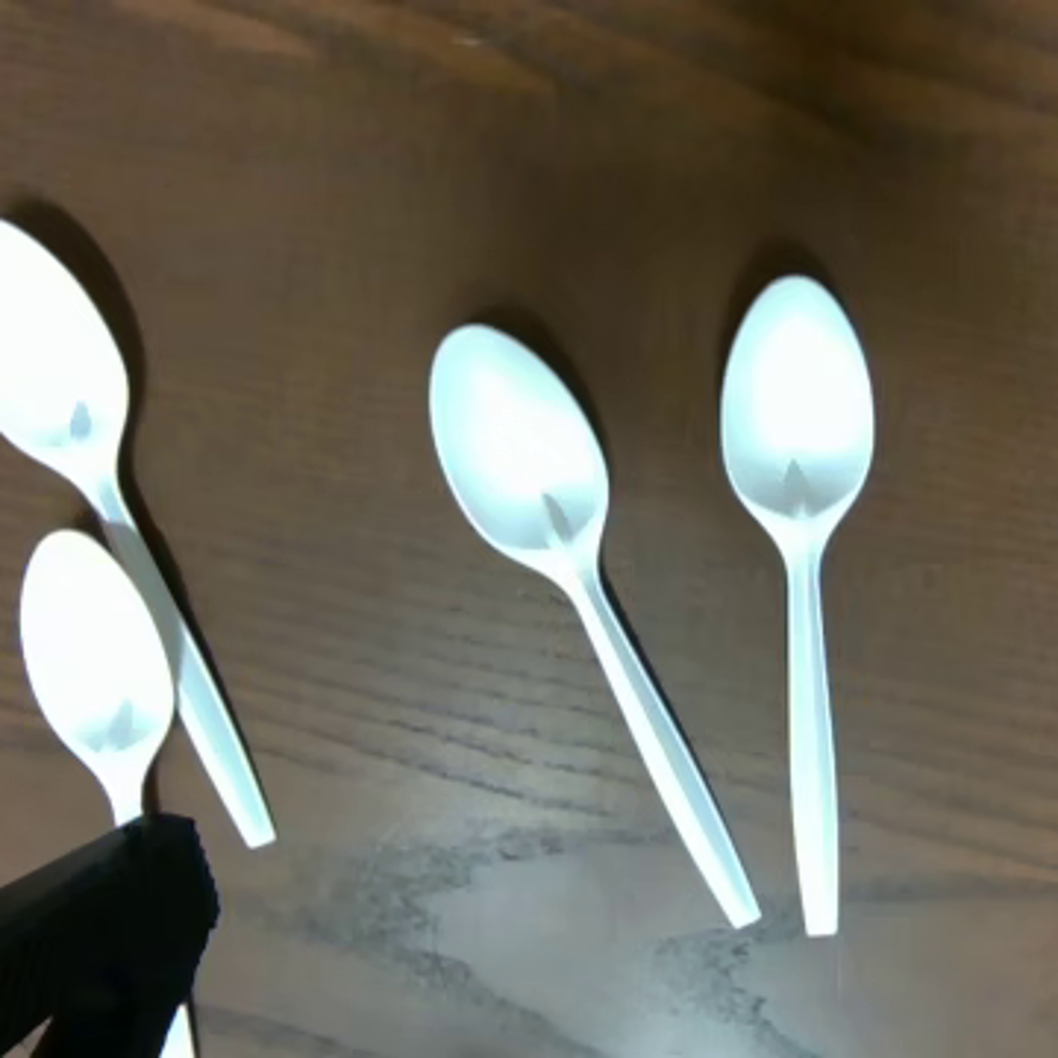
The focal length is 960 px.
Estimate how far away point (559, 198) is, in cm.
24.0
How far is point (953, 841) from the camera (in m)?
0.250
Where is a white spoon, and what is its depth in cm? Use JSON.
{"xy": [95, 659], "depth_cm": 23.7}
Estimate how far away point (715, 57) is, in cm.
23.8
